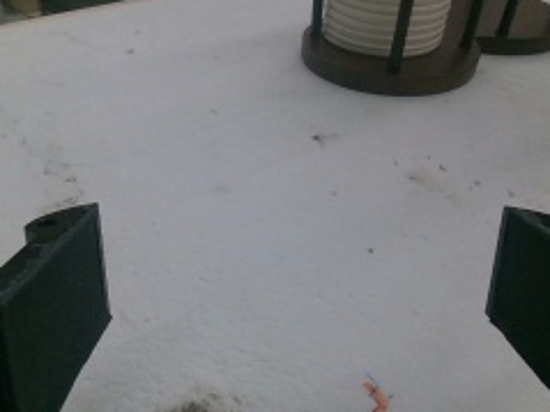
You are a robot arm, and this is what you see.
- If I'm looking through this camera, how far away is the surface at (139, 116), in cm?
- 25.7 cm.
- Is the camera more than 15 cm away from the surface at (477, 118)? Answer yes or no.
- yes
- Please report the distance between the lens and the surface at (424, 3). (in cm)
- Its depth is about 27.6 cm.
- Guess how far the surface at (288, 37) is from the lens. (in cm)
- 35.0 cm from the camera.
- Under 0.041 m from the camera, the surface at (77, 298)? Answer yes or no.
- no
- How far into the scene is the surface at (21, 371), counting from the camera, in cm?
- I'd estimate 6.6 cm.
